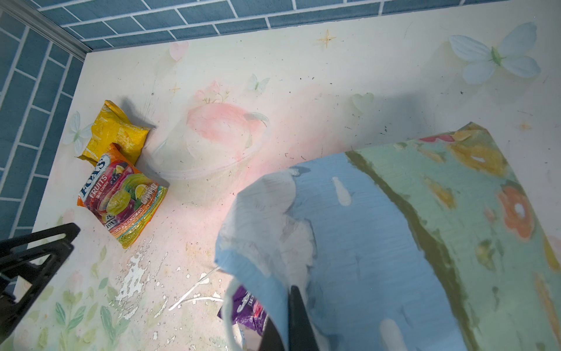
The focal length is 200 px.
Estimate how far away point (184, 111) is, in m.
0.42
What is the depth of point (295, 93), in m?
0.36
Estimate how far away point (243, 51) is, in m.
0.41
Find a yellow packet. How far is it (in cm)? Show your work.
Position in the image: (112, 128)
Opposite edges: (91, 127), (140, 152)
Apparent span = √((140 − 91)² + (152 − 127)²) = 55 px
Physical span ≈ 10.8 cm
Distance = focal length × physical span / apparent span = 200 × 10.8 / 55 = 39.3 cm
